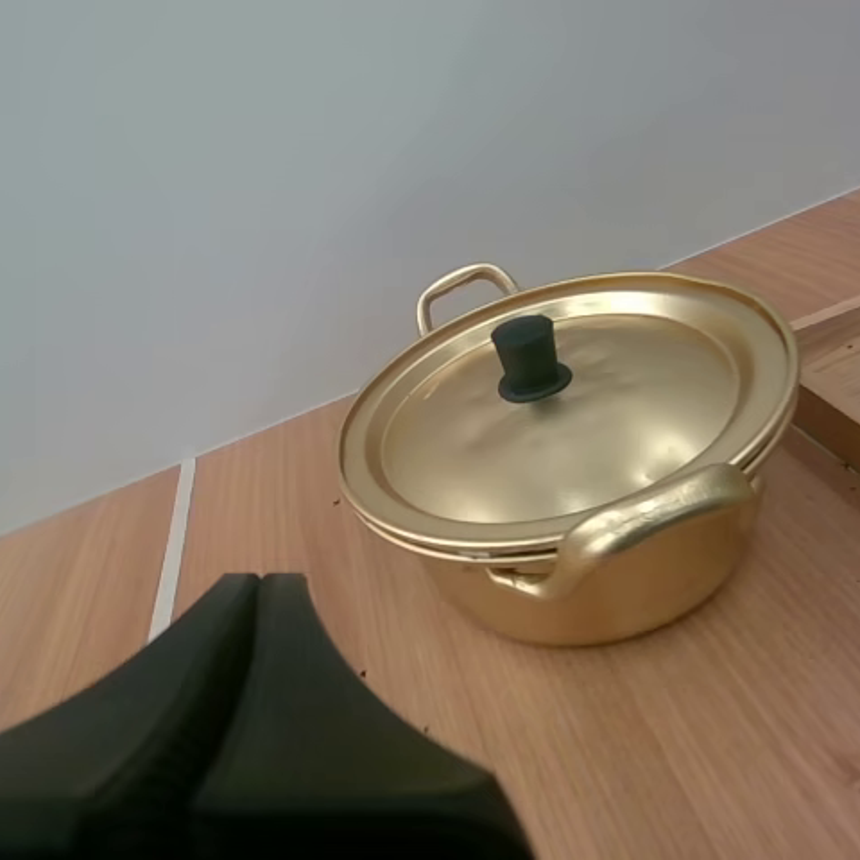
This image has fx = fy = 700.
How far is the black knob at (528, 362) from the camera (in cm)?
25.6
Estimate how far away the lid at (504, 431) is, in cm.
24.5
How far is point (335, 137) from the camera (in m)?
0.40
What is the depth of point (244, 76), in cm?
37.4
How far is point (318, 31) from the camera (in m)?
0.37
